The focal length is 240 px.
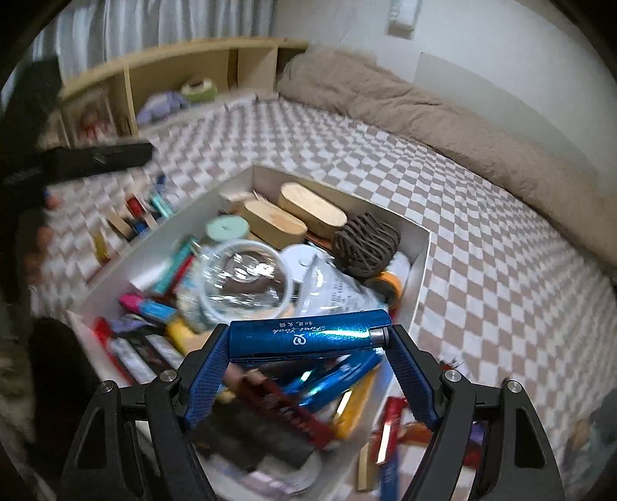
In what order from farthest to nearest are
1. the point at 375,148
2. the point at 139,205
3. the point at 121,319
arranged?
the point at 375,148 → the point at 139,205 → the point at 121,319

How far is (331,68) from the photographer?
756 millimetres

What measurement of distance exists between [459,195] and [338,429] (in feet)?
2.140

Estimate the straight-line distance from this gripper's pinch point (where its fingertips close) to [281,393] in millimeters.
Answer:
60

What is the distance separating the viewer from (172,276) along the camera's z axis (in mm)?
221

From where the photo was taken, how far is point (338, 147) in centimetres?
62.4

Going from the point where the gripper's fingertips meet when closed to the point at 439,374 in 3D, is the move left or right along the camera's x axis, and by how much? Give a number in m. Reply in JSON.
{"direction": "right", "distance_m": 0.044}

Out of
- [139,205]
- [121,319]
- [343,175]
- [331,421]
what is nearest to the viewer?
[331,421]

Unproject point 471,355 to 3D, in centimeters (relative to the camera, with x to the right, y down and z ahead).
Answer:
(23.3, 13.1, 27.0)

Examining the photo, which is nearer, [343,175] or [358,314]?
[358,314]

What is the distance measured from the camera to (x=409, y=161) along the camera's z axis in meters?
0.633

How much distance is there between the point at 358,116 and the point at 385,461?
1028 millimetres

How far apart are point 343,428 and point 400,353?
0.358 ft

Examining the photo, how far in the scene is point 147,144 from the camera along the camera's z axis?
0.353 feet

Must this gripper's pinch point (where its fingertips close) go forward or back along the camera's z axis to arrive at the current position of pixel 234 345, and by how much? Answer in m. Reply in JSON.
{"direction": "back", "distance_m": 0.028}

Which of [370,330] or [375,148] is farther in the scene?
[375,148]

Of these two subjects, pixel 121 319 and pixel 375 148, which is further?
pixel 375 148

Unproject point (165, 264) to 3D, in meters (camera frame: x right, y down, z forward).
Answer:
(-0.170, -0.001, 0.243)

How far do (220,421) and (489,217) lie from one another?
0.723 metres

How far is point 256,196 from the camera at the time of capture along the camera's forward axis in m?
0.331

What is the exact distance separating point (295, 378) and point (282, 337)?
8.2cm

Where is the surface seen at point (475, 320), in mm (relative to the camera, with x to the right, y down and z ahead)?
(266, 89, 309)

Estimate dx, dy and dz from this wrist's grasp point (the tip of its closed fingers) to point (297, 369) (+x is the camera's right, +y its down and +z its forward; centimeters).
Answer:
(-1.1, 4.3, 4.1)

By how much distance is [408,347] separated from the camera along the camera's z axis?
8.6 centimetres

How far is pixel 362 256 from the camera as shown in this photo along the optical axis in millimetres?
221

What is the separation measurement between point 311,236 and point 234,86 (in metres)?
1.208

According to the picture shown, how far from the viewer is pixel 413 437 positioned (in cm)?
19.1
